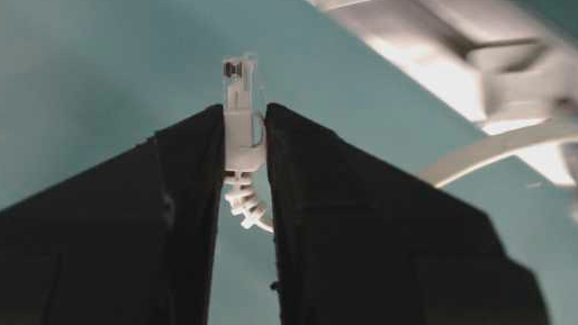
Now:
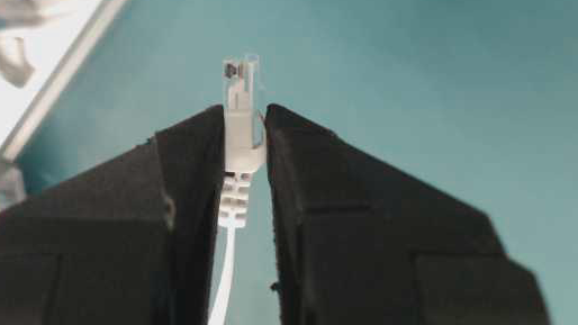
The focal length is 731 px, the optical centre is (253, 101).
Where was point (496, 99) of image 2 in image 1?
out of view
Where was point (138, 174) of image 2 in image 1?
on the gripper
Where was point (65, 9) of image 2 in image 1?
out of view
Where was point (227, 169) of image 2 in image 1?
moved
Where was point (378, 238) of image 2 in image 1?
on the gripper
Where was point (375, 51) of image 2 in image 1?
out of view
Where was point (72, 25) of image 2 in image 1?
out of view
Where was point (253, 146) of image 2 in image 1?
moved
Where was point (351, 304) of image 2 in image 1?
on the gripper
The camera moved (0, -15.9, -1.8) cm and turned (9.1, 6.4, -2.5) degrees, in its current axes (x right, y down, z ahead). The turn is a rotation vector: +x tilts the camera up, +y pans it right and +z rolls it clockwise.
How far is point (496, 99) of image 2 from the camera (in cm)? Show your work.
In image 1: out of view, so can't triangulate
Depth by eye ≈ 22.1 cm
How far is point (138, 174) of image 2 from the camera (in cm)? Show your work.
In image 1: it moves with the camera, so can't triangulate
Depth by eye ≈ 10.0 cm
